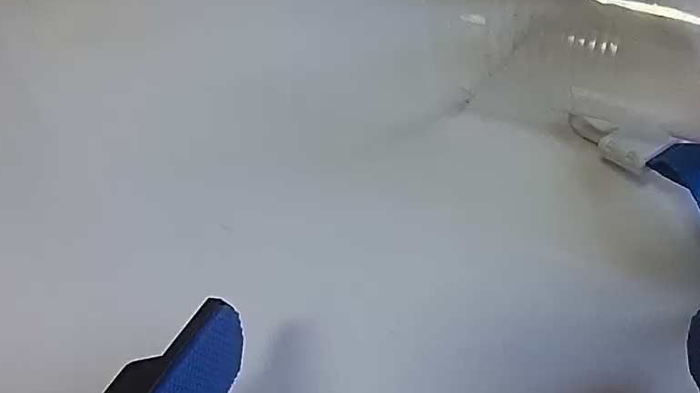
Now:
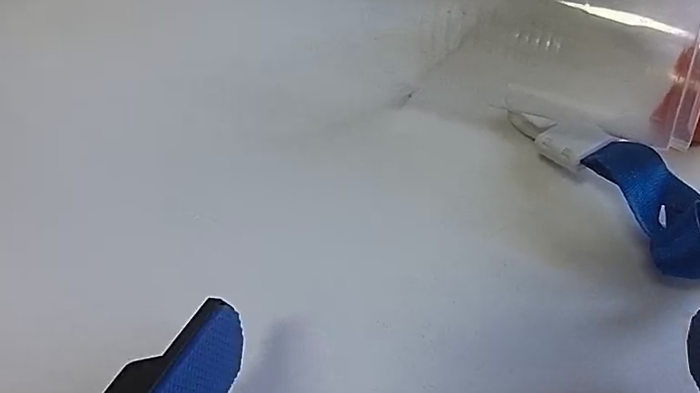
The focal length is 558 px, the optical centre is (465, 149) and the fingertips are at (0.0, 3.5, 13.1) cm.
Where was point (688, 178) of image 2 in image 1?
out of view
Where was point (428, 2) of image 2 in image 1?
[487, 7]
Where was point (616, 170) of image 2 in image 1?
[682, 171]
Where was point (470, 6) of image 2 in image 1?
[523, 11]
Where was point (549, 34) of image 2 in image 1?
[605, 37]
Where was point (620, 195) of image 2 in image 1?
[688, 197]
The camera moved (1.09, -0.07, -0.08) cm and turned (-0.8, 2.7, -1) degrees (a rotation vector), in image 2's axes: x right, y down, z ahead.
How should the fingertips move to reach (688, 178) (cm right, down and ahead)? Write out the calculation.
In image 1: out of view, so can't triangulate
Depth by eye ≈ 16.9 cm
Right of the camera ≈ 7.2 cm
Down from the camera ≈ 0.9 cm
Offset = (right, down, depth) - fingertips = (7.2, 0.9, 16.9) - (0.0, 3.5, 13.1) = (7.2, -2.6, 3.8) cm
If I closed now, would that point be between the fingertips? no
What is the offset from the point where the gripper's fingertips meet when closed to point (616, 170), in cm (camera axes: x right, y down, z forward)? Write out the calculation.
In image 1: (682, 171)
Lens distortion: too large to triangulate
Depth by eye ≈ 14.3 cm
Right of the camera = (x - centre x) · depth / focal length = (616 - 465) · 14.3 / 558 = 3.9 cm
Down from the camera = (y - centre y) · depth / focal length = (170 - 149) · 14.3 / 558 = 0.5 cm
Offset = (right, down, depth) - fingertips = (3.9, 0.5, 14.3) - (0.0, 3.5, 13.1) = (3.9, -3.0, 1.2) cm
If I closed now, would that point be between the fingertips? no
